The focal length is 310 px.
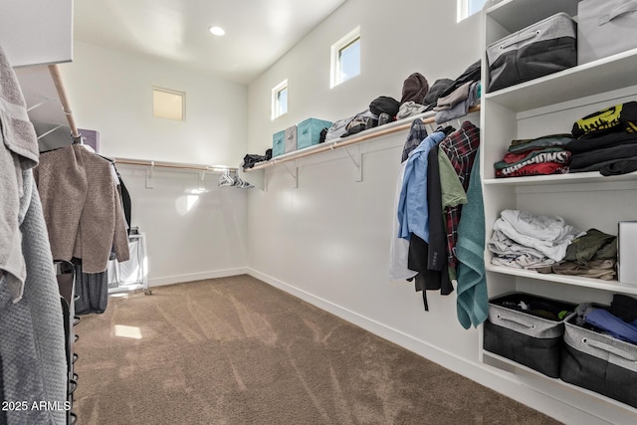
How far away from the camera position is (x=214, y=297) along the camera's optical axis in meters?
3.65

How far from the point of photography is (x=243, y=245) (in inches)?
193

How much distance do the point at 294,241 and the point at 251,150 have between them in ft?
6.30

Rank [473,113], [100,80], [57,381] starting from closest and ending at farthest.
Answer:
[57,381], [473,113], [100,80]

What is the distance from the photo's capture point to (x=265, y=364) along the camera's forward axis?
6.87 ft

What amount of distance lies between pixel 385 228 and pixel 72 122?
6.91ft

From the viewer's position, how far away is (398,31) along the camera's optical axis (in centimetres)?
246

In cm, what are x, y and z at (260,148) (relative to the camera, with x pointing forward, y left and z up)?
(464, 87, 95)

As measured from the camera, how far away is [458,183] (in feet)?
5.06

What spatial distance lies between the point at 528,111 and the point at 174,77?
14.2ft

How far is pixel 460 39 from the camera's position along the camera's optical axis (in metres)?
2.06

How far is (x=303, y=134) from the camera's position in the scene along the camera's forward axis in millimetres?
3131

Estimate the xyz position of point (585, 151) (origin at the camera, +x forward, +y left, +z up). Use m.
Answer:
(1.26, -1.09, 0.25)

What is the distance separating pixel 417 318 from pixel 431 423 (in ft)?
2.64

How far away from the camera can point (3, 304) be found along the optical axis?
68 cm

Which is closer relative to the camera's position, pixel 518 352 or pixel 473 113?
pixel 518 352

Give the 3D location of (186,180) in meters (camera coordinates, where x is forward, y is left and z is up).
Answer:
(4.43, 1.89, 0.46)

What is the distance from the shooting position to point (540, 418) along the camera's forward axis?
62.4 inches

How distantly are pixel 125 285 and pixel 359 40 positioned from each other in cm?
376

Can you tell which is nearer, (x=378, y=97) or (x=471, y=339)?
(x=471, y=339)

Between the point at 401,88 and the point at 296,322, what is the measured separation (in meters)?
2.21

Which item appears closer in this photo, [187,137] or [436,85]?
[436,85]

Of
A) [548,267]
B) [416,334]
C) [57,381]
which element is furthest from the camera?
[416,334]
